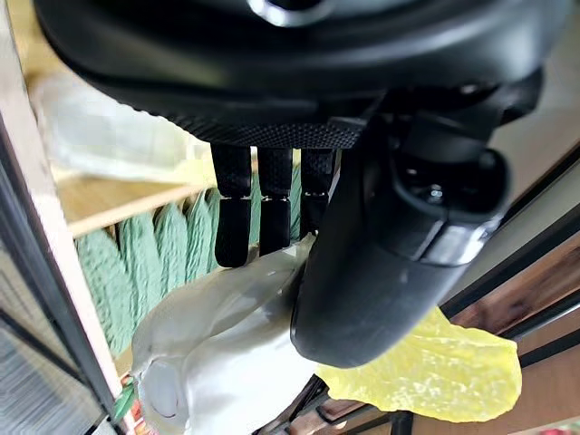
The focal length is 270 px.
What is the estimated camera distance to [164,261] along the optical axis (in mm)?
412

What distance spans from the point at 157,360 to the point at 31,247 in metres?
0.24

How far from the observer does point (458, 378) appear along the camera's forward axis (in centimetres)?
11.5

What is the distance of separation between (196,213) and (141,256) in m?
0.09

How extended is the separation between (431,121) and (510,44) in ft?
0.05

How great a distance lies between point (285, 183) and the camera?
14.4cm

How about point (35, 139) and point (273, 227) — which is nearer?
point (273, 227)

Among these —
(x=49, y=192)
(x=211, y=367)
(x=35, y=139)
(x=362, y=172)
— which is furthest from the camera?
(x=49, y=192)

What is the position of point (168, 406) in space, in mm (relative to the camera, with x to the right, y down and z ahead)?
(-53, 69, 107)

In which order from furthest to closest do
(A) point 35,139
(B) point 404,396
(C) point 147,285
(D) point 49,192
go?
1. (C) point 147,285
2. (D) point 49,192
3. (A) point 35,139
4. (B) point 404,396

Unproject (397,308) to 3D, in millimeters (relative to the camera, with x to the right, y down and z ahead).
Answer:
(22, 19, 67)

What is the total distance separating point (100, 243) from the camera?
0.942 feet

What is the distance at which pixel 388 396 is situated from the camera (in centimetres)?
13.1

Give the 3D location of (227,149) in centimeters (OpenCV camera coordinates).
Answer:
(-3.2, -3.3, 11.8)

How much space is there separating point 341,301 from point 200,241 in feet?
1.36

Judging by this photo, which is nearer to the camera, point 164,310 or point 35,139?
point 164,310

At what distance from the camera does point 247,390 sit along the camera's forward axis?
10.6cm

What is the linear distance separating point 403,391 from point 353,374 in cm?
2.3

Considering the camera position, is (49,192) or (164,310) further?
(49,192)

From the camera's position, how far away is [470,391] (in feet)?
0.38

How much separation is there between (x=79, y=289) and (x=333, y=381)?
28.8 centimetres

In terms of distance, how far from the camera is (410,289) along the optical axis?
6.2 centimetres

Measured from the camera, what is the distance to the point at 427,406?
4.83 inches
